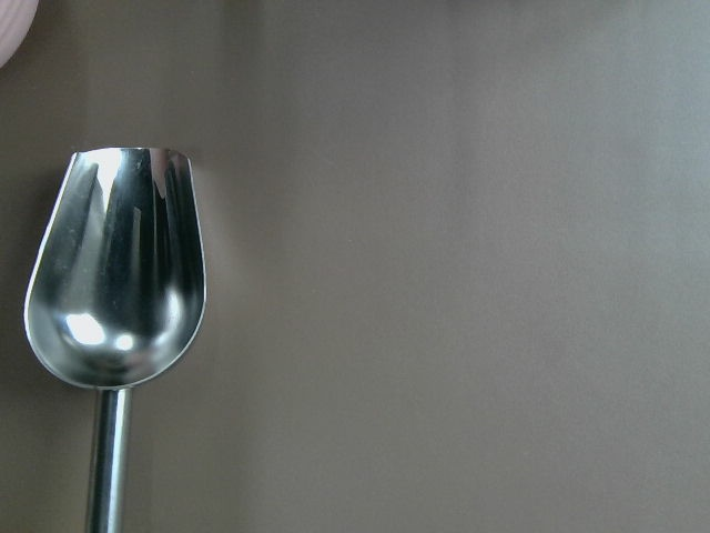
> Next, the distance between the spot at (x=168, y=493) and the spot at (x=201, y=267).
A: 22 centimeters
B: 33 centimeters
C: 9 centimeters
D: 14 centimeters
D
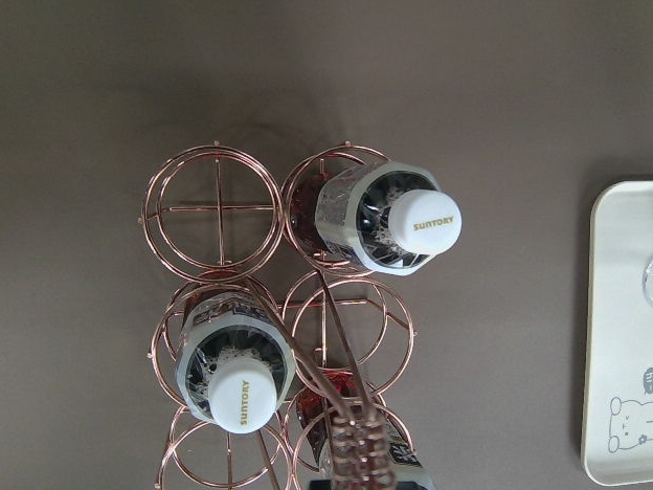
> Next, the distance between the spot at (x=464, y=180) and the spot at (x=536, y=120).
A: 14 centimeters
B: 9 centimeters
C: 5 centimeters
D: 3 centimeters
B
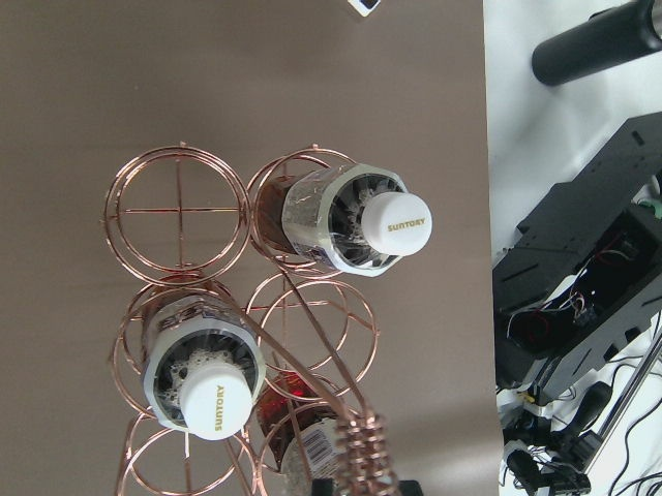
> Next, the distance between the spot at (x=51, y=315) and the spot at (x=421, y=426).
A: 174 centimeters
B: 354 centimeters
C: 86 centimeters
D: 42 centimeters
D
